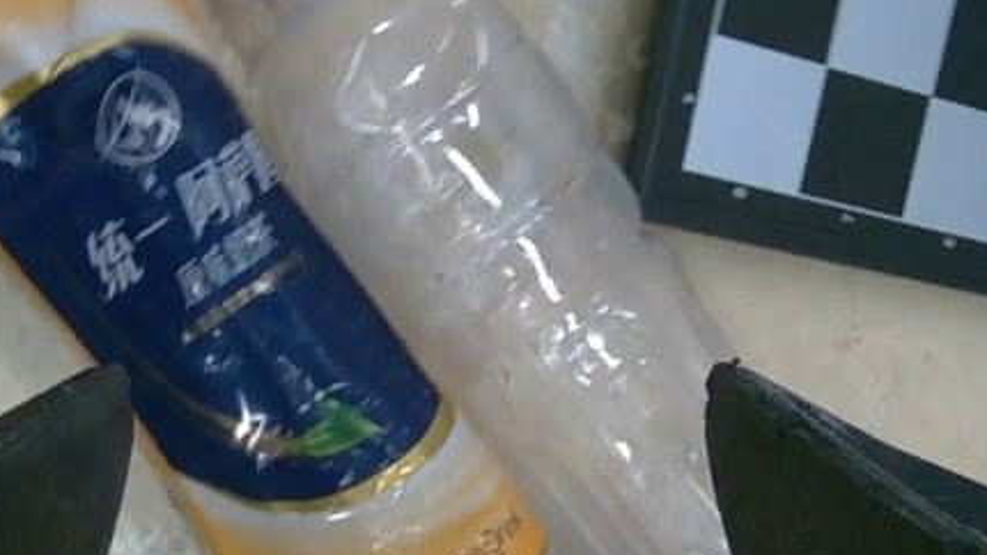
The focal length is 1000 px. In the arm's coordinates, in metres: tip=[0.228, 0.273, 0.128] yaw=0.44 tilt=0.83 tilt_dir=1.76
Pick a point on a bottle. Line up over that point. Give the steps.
Bottle: at (65, 118)
Going straight down, the gripper lands at: (336, 390)
Gap right in the picture ≈ -0.053 m
Gap up in the picture ≈ 0.054 m
Picture right, in the arm's axes = (cos(yaw), sin(yaw)) = (cos(0.44), sin(0.44)) = (0.905, 0.426)
Picture up, in the arm's axes = (-sin(yaw), cos(yaw)) = (-0.426, 0.905)
Move = gap right × picture right + gap up × picture up = -0.053 × (0.905, 0.426) + 0.054 × (-0.426, 0.905) = (-0.071, 0.026) m
Target = tip + move = (0.228, 0.273) + (-0.071, 0.026) = (0.157, 0.299) m
Distance to move = √((-0.071)² + 0.026²) = 0.076 m
Lined up already (within 0.02 m)? 0.076 ≥ 0.02, so no
